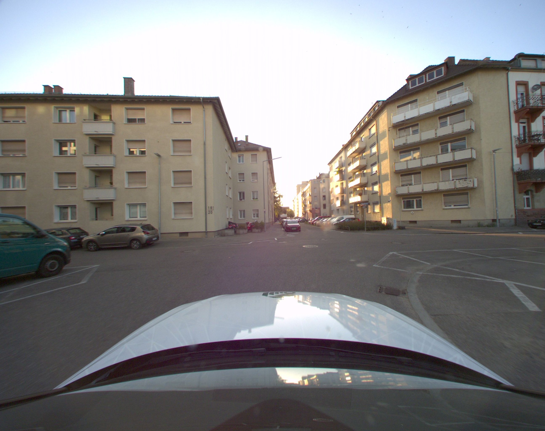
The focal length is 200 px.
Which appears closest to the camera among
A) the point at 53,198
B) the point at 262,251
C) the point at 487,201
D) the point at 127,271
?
the point at 127,271

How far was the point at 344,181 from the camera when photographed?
42.8 m

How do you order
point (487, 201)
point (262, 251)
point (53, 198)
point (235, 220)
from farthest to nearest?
1. point (235, 220)
2. point (487, 201)
3. point (53, 198)
4. point (262, 251)

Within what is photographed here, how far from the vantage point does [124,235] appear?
1307cm

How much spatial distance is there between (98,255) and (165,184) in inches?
296

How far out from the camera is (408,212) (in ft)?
79.7

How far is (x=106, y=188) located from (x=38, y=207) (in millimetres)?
4973

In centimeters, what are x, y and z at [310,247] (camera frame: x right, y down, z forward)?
(175, 165, 1039)

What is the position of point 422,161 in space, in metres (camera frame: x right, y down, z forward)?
(16.12, -5.73, 22.42)

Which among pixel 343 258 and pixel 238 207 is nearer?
pixel 343 258

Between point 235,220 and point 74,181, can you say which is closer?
point 74,181

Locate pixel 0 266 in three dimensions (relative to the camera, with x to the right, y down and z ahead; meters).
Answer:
(-6.81, 1.27, 5.03)

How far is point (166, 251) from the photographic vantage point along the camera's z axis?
12.1 meters

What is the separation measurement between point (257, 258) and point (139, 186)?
51.3 ft

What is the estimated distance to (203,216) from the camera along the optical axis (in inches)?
703

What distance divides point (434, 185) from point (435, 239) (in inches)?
490

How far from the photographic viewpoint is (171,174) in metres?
17.9

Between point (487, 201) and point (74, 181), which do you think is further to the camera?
point (487, 201)

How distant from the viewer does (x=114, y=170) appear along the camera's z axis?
57.4ft

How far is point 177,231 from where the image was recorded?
17376 millimetres

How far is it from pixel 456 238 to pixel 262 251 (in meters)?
12.2

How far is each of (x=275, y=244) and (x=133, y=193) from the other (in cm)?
1362

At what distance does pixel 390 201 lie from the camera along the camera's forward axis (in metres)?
25.8
